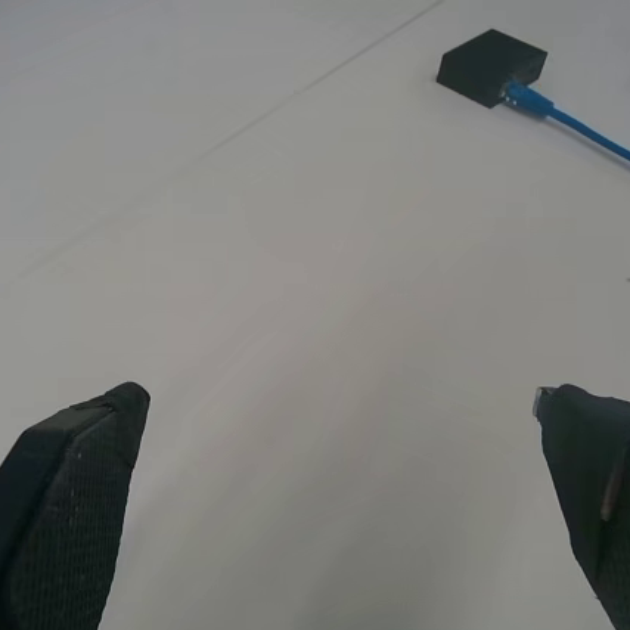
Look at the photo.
Does the small black box at (475, 70) measure less than 100 mm from side to side? Answer yes or no.
Answer: yes
Distance of the small black box at (475, 70) from the lens in mm? Just the number.
Answer: 348
